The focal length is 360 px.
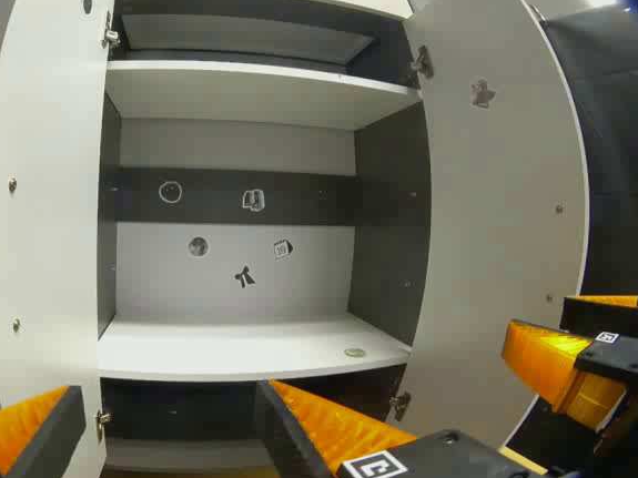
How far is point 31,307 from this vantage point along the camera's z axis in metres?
0.176

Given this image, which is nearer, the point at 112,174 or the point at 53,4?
the point at 53,4

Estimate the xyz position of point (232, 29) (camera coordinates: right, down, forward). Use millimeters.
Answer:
(-121, -450, 555)

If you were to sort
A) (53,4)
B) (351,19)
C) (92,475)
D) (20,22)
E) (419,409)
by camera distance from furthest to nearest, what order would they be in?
(351,19)
(419,409)
(92,475)
(53,4)
(20,22)

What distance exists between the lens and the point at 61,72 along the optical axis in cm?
20.1

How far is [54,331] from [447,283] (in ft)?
1.565

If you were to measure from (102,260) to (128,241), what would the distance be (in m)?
0.154

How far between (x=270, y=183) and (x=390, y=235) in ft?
0.878

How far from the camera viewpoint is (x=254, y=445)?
493 mm

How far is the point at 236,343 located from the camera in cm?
52.8

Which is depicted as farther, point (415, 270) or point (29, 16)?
point (415, 270)

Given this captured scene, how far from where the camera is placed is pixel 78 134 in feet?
0.866

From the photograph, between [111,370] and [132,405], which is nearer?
[111,370]

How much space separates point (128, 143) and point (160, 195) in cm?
13.7

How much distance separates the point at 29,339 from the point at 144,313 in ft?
1.545

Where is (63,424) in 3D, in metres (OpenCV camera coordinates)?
(-0.085, 0.084, 0.091)

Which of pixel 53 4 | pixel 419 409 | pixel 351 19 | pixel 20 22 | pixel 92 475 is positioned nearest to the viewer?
pixel 20 22

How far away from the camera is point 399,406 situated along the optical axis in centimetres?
50.7

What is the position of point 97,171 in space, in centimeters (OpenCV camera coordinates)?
(-24.9, -9.0, 34.0)

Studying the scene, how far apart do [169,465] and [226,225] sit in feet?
1.661

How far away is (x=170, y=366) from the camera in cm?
40.5

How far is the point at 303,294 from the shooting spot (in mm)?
756

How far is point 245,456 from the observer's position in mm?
460
